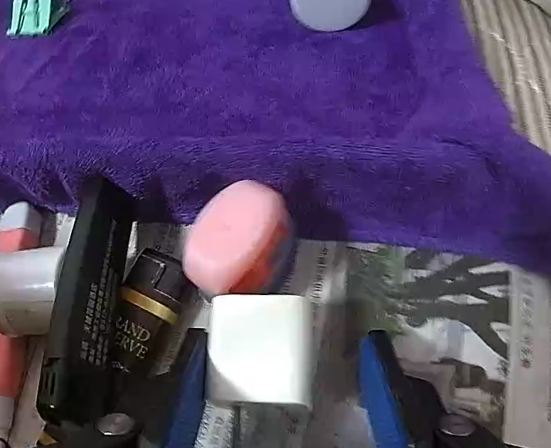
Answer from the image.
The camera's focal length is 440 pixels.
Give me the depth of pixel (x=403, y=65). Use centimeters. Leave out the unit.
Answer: 18.0
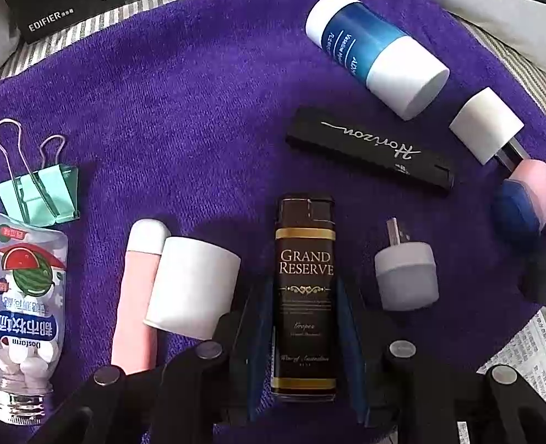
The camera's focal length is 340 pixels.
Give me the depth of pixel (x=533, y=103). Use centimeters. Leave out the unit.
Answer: 13.0
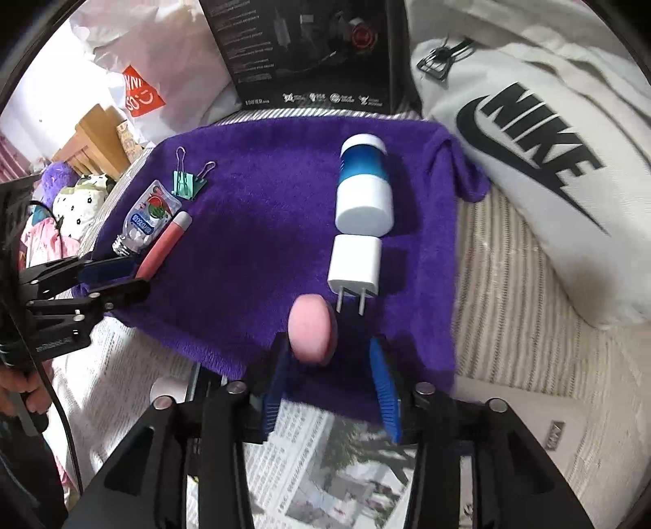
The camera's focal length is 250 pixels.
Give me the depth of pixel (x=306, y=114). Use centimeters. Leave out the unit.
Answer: 26.0
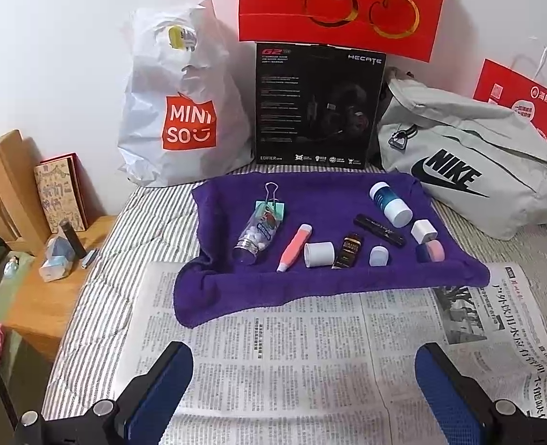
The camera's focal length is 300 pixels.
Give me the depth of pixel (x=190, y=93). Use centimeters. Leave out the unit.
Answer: 37.4
